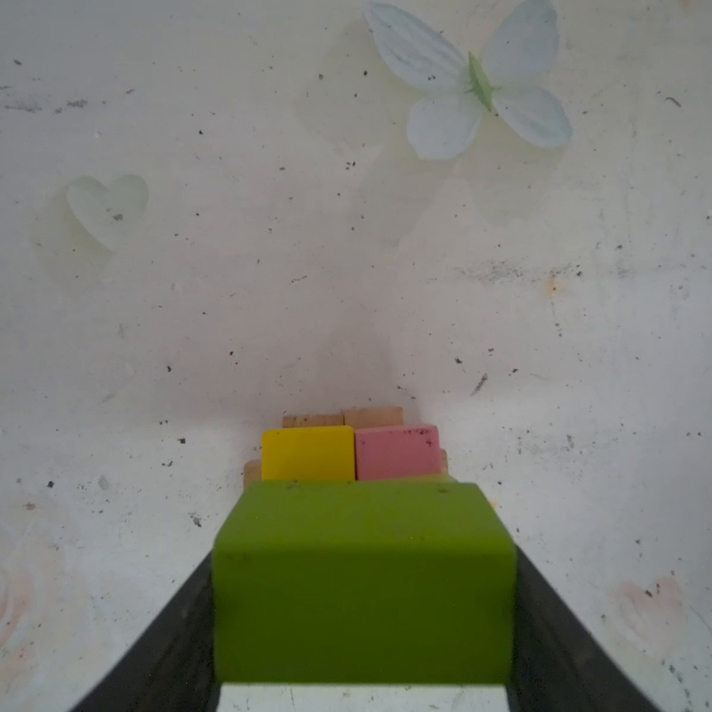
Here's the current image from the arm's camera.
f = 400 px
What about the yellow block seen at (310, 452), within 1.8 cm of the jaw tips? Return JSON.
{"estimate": false}
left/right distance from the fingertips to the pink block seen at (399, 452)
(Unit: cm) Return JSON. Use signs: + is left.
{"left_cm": -1.2}
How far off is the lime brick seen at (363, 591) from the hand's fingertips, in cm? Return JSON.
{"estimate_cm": 1.5}
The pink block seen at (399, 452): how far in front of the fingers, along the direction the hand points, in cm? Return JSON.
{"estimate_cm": 4.0}
